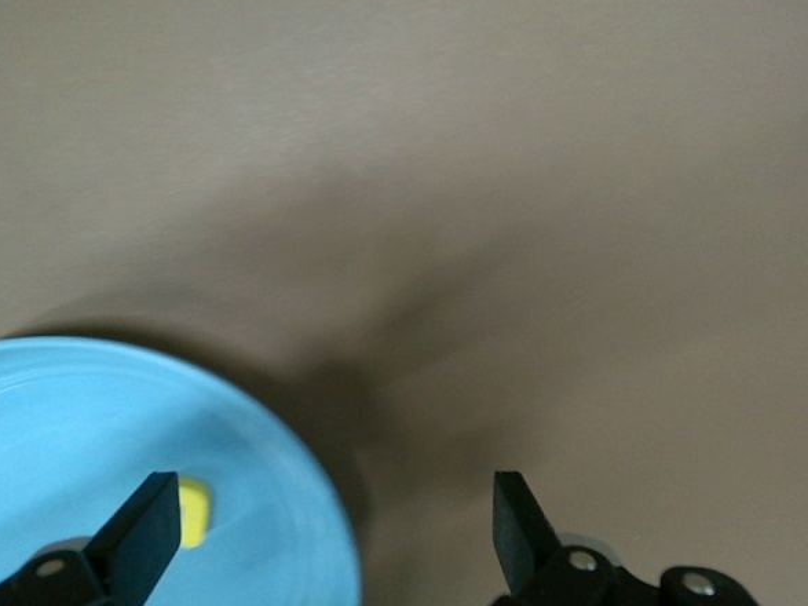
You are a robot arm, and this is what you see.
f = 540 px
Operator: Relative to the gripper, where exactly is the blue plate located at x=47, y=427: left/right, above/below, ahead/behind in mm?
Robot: left by 106, up by 8, forward by 26
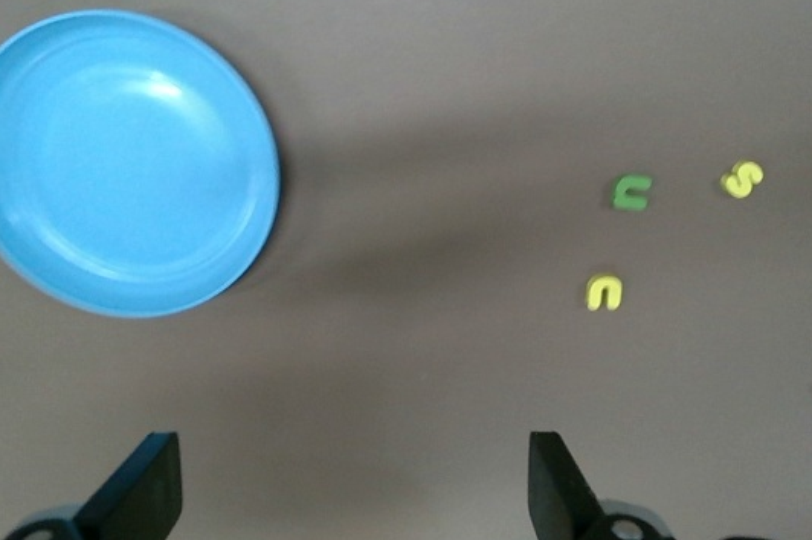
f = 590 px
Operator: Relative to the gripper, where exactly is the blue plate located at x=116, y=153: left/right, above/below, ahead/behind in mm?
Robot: left by 171, up by 87, forward by 229
